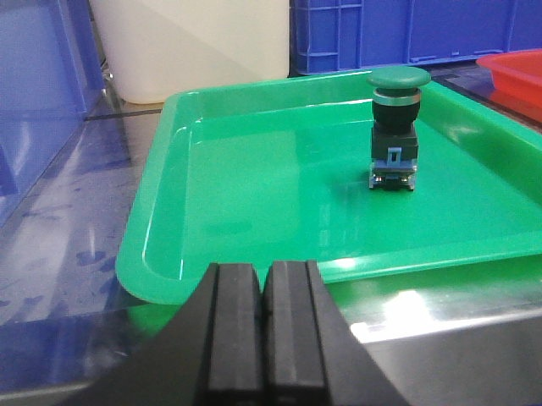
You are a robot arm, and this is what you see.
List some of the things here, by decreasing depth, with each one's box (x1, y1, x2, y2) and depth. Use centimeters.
1. blue plastic bin: [290, 0, 542, 74]; 53.2 cm
2. white plastic container: [91, 0, 289, 103]; 48.4 cm
3. red plastic tray: [477, 49, 542, 108]; 40.3 cm
4. blue plastic bin: [0, 0, 103, 225]; 39.8 cm
5. green plastic tray: [117, 73, 542, 304]; 32.7 cm
6. black bottle with green cap: [368, 66, 431, 190]; 25.5 cm

